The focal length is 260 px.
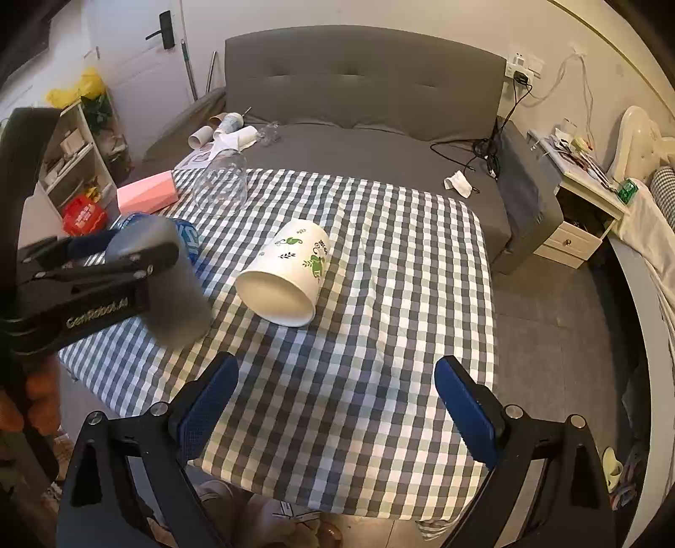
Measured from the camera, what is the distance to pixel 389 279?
26.6cm

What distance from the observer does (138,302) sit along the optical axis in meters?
0.096

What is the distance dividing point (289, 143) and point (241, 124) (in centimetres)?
30.1

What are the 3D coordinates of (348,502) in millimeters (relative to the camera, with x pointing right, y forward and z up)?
(9, 150, -172)

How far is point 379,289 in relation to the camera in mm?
261

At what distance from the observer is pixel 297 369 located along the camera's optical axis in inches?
8.44

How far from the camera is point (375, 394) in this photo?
20.2 cm

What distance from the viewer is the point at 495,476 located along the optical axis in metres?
0.042

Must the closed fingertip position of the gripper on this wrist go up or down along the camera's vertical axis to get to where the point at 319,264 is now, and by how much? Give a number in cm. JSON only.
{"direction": "up", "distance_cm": 5.3}

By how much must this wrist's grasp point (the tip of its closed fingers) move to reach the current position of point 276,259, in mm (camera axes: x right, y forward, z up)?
(-48, 67, 55)

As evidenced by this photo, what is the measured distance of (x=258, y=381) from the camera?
0.680 ft

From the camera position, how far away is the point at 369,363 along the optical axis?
0.707ft

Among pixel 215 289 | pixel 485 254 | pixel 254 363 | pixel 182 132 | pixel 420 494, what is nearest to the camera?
pixel 420 494

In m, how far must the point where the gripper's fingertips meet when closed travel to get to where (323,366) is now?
0.094

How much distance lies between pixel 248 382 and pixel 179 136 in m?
1.028

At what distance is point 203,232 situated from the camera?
306 mm

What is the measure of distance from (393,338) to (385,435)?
8.9cm

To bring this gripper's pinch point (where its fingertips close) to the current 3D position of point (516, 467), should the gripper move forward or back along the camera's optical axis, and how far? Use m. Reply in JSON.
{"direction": "back", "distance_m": 0.087}

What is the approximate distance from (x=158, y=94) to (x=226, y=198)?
1.509m

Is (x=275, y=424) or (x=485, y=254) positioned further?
(x=485, y=254)

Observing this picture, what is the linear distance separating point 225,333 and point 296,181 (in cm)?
23.8

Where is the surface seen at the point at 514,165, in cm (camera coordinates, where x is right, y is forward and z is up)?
(57.2, 63.0, 38.1)

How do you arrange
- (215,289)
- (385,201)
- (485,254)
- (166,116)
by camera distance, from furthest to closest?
(166,116)
(385,201)
(485,254)
(215,289)

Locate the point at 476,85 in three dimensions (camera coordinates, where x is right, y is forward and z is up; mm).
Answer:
(515, 651, 736)

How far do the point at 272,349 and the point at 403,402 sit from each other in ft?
0.406

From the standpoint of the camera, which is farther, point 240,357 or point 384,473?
point 240,357
